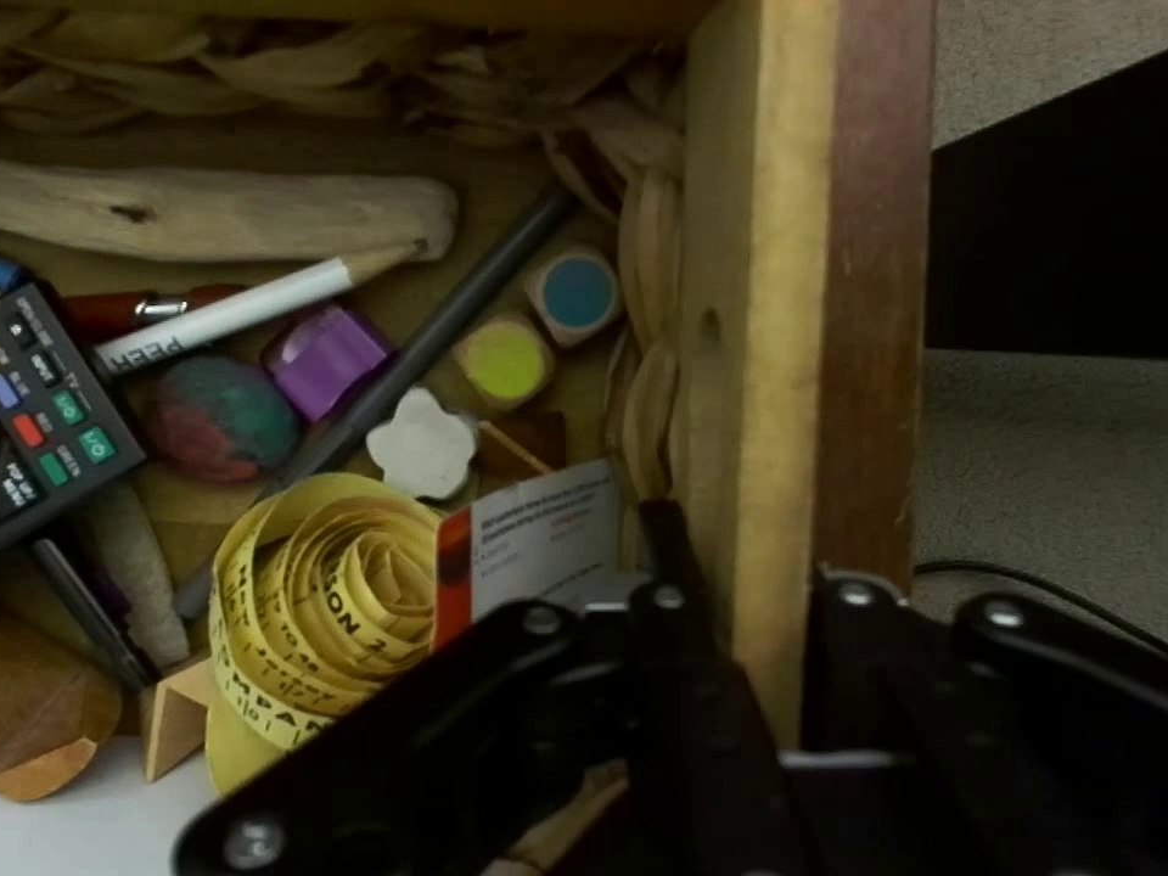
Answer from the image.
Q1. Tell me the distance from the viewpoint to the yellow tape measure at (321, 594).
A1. 19.6 cm

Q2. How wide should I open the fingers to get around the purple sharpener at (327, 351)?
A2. 2.6 cm

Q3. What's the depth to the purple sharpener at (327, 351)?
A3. 21.4 cm

